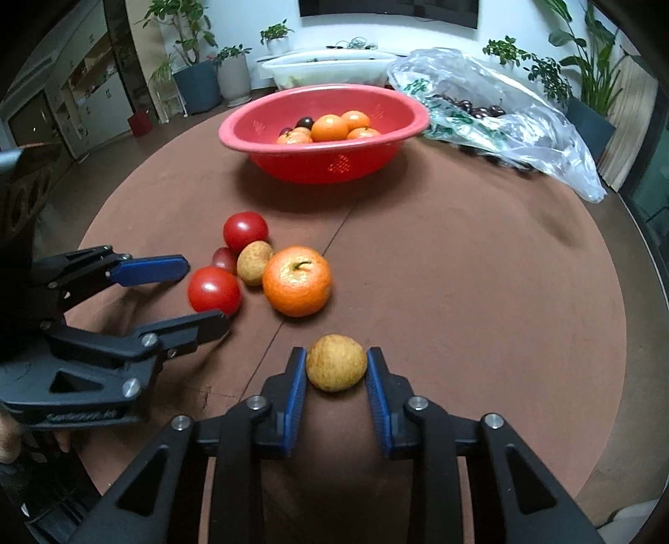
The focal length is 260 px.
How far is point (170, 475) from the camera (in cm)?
4.3
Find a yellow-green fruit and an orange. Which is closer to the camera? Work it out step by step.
Yellow-green fruit: at (335, 359), depth ≈ 10.7 cm
Orange: at (296, 276), depth ≈ 12.7 cm
Compare the depths: 10.7 < 12.7
Closer: yellow-green fruit
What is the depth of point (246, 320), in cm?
14.7
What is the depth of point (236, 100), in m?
1.685
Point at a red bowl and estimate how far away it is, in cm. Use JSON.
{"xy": [251, 129], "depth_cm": 22.1}
